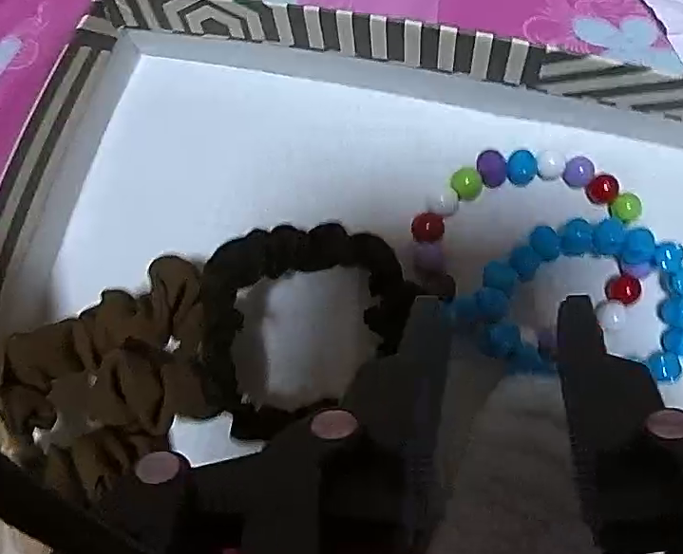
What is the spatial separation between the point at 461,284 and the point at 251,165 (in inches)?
2.99

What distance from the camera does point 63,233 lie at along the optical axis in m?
0.186

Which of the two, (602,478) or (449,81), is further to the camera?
(449,81)

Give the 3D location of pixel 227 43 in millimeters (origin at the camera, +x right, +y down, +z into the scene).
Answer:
(-41, -75, 182)

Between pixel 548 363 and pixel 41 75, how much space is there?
20.8cm

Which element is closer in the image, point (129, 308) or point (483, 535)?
point (483, 535)

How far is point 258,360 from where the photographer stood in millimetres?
168

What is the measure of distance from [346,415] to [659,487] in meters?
0.044

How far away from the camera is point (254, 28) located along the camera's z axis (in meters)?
0.171

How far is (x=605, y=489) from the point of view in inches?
2.63

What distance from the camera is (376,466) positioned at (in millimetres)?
79

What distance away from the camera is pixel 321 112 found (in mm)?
186

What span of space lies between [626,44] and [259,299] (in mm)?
158

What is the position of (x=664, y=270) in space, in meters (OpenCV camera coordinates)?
(0.092, 0.001, 0.151)

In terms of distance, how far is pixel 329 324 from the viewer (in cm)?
16.9

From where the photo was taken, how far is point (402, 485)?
7.6 cm

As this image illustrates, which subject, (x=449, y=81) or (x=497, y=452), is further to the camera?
(x=449, y=81)
